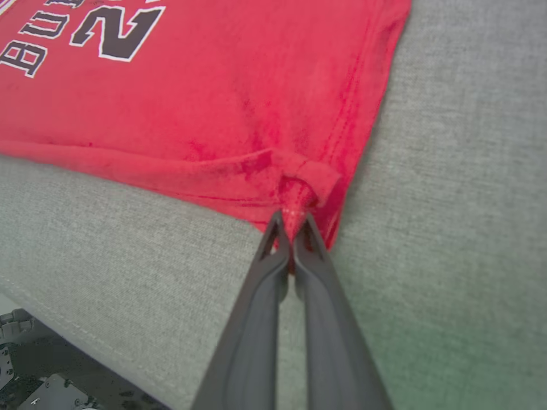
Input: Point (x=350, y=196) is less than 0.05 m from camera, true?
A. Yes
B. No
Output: B.
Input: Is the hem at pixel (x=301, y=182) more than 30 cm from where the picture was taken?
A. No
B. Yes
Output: A.
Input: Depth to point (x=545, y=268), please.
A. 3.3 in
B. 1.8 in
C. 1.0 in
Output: A.
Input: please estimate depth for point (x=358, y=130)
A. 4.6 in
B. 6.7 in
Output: A.
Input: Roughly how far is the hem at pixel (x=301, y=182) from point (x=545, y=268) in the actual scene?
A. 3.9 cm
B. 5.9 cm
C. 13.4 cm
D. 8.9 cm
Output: D.
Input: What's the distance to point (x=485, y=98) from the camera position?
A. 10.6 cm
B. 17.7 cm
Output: A.
